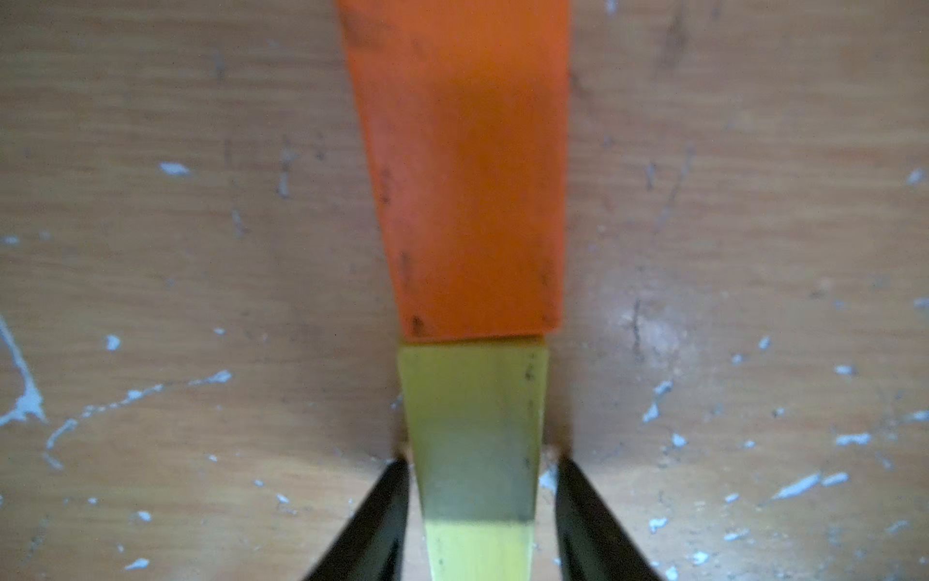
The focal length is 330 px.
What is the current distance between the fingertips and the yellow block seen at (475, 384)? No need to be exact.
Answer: Around 0.04 meters to the yellow block seen at (475, 384).
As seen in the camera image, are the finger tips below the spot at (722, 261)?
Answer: Yes.
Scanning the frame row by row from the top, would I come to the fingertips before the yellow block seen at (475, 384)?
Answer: No.
